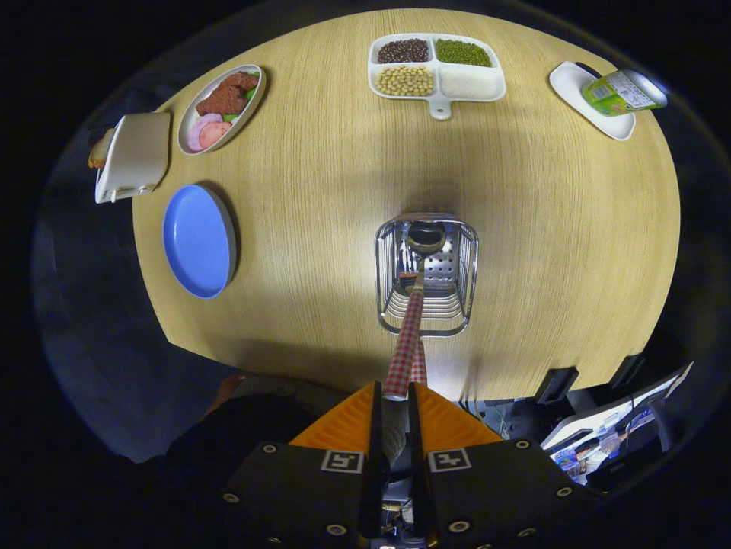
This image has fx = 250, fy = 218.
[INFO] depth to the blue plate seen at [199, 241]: 360 mm
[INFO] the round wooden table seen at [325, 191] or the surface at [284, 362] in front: the round wooden table seen at [325, 191]
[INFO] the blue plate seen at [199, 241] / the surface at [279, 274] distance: 182 mm
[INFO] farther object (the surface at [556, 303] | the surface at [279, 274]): the surface at [279, 274]
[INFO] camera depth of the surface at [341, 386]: 395 mm
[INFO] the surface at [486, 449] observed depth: 55 mm
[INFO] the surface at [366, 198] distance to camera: 269 mm
